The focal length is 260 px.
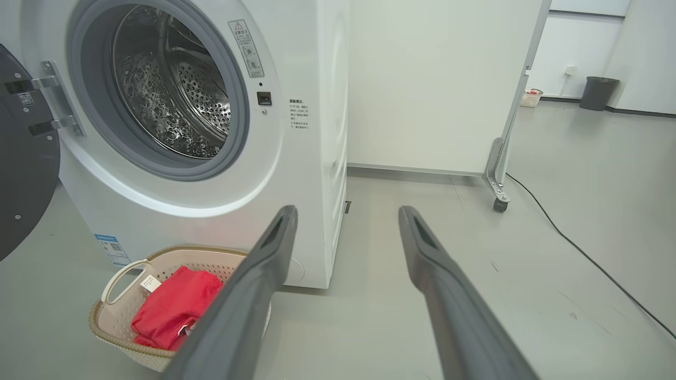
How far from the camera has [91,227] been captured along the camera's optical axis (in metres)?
0.569

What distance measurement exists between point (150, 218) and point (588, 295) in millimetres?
1036

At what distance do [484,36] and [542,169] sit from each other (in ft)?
2.655

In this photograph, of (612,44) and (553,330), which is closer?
(553,330)

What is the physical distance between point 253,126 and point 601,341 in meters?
0.818

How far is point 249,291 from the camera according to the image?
0.224 feet

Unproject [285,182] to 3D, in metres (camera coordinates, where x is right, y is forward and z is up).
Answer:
(-0.089, 0.450, 0.048)

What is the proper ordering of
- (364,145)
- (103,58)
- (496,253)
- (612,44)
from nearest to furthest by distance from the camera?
(103,58), (496,253), (364,145), (612,44)

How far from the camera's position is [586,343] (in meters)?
0.507

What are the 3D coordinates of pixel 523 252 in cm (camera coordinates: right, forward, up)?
(55.4, 74.7, -12.5)

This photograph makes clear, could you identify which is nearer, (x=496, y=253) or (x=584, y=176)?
(x=496, y=253)

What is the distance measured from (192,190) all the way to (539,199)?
1.201 m

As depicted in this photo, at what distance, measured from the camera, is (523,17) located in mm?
731

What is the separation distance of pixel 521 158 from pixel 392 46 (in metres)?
1.011

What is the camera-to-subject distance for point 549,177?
3.825ft

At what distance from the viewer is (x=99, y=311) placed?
1.368 feet

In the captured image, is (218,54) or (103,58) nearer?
(218,54)

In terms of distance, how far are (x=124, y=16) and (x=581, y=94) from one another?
13.522 feet

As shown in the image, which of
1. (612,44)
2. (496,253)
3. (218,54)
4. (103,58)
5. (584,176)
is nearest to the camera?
(218,54)

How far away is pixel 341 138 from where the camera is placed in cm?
68.5

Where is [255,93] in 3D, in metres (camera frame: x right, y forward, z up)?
(-0.124, 0.394, 0.180)

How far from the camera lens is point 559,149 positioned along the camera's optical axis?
150.0 cm

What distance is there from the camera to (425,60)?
83.9cm
